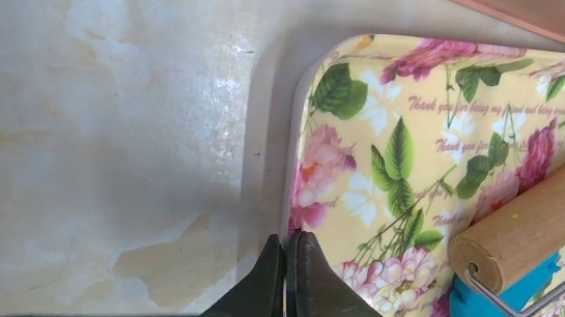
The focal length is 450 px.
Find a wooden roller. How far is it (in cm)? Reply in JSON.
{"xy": [529, 229], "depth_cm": 20.2}
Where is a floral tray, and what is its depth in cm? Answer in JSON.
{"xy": [440, 122], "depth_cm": 18.2}
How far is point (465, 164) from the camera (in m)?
0.199
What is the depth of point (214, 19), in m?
0.122
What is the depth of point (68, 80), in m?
0.108
